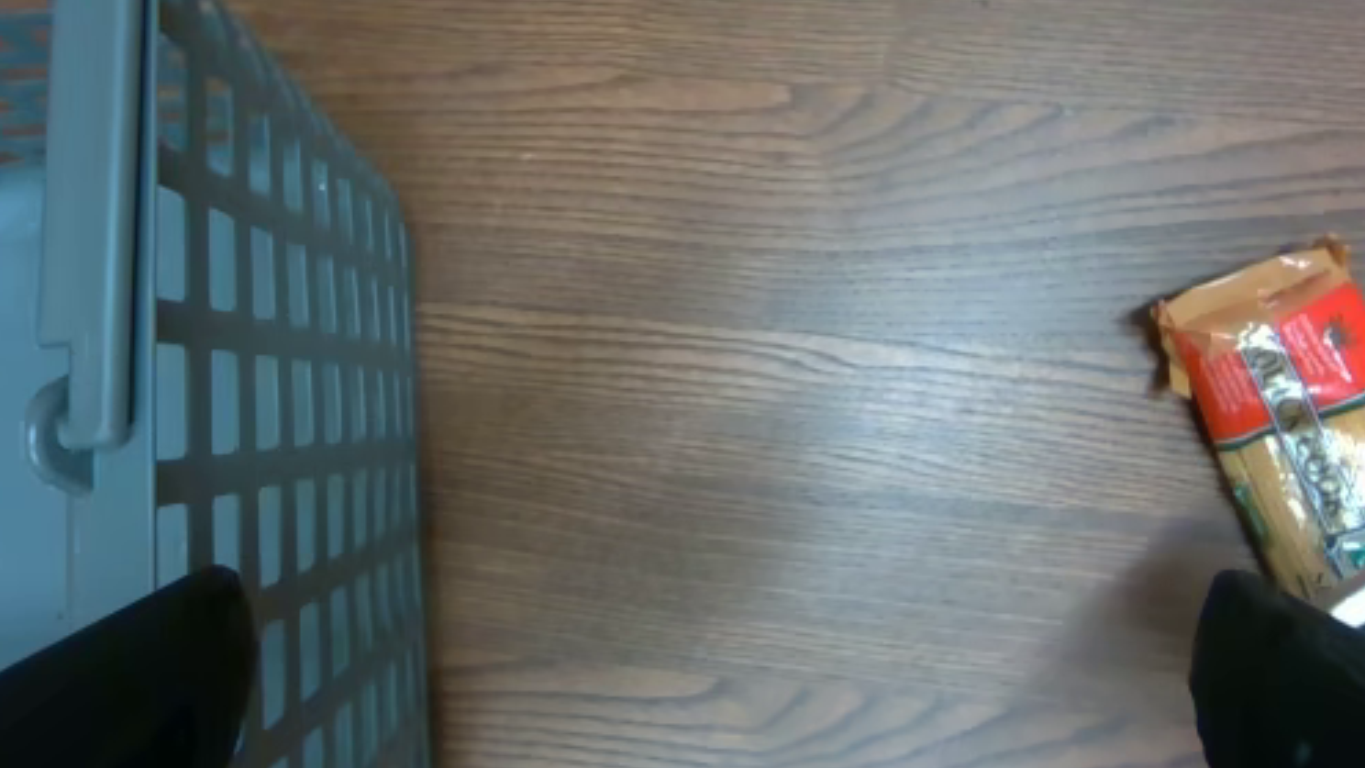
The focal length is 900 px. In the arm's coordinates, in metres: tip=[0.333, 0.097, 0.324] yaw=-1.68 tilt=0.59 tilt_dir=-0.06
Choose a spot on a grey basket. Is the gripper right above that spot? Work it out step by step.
Grey basket: at (122, 328)
Going straight down, the gripper lands at: (732, 471)
Error right in the image ~ -0.112 m
Error up in the image ~ 0.037 m
Image right, in the arm's axes = (cos(yaw), sin(yaw)) = (cos(-1.68), sin(-1.68)) = (-0.109, -0.994)
Image up, in the arm's axes = (-sin(yaw), cos(yaw)) = (0.994, -0.109)
Move = error right * image right + error up * image up = -0.112 * (-0.109, -0.994) + 0.037 * (0.994, -0.109) = (0.049, 0.107) m
New position = tip + move = (0.333, 0.097) + (0.049, 0.107) = (0.382, 0.204) m
Distance to move = sqrt(0.049**2 + 0.107**2) = 0.118 m
Lined up (within 0.02 m)? 0.118 >= 0.02, so no
